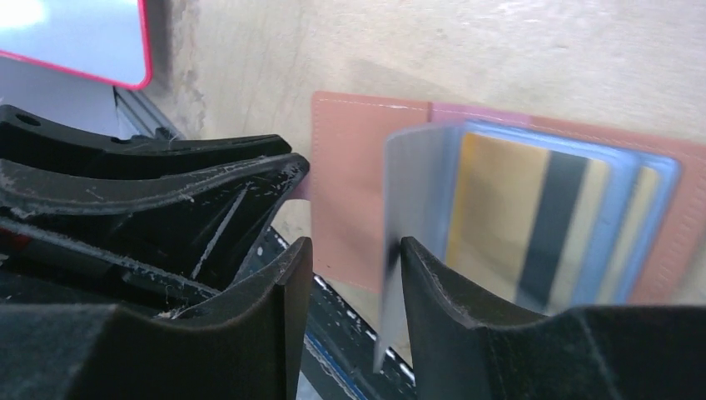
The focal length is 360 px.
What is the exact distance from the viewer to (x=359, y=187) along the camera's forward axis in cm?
18.6

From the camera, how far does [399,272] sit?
0.157 meters

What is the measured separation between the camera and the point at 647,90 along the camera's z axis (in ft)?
0.365

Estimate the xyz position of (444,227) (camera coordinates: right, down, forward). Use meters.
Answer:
(0.038, 0.010, 0.165)

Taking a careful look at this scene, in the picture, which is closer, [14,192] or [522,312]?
[522,312]

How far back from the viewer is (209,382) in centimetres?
5.6

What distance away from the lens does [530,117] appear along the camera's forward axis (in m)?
0.138

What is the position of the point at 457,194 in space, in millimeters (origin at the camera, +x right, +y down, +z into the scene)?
(42, -5, 157)

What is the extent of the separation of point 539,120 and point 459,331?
0.103 metres

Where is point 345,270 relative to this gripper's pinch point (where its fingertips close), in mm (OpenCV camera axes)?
(-7, 22, 63)

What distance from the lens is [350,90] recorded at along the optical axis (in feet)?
0.663

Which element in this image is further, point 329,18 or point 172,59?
point 172,59

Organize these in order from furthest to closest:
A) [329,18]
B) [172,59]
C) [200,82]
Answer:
1. [172,59]
2. [200,82]
3. [329,18]

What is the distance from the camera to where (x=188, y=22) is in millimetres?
327

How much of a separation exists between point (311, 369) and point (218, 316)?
10.64 inches

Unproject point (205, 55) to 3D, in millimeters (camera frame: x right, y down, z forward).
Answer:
(-138, -135, 321)

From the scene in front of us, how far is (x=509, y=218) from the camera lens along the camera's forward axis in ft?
0.468

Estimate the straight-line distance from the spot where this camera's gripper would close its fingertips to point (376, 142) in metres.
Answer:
0.052

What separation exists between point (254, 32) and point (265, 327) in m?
0.240

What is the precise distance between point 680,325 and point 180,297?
170 millimetres

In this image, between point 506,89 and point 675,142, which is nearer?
point 675,142

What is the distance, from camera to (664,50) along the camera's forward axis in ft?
0.348

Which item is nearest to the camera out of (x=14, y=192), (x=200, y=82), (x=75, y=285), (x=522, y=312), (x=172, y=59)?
(x=522, y=312)

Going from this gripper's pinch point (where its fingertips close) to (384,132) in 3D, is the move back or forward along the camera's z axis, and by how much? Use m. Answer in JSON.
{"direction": "forward", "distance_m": 0.020}

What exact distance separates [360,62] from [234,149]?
0.081m

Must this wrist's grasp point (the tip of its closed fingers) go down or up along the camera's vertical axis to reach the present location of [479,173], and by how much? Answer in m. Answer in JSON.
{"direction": "up", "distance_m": 0.028}

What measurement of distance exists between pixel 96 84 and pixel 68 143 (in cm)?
51.6
